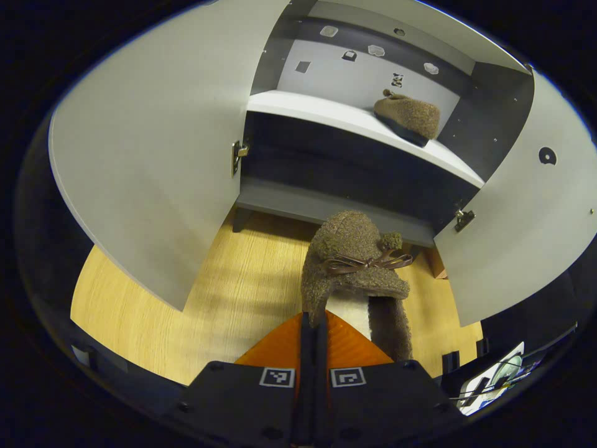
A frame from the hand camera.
the spot at pixel (357, 322) distance to camera: 14 centimetres
camera-to-spot at pixel (272, 346) distance: 8 centimetres
3D dist the spot at pixel (357, 322) to the spot at pixel (421, 114): 26 centimetres
the spot at pixel (421, 114) depth from viewpoint: 16 centimetres
camera range to the spot at pixel (339, 94): 41 centimetres
the spot at pixel (383, 333) distance from lens: 12 centimetres
sensor-to-spot at pixel (410, 93) distance: 36 centimetres
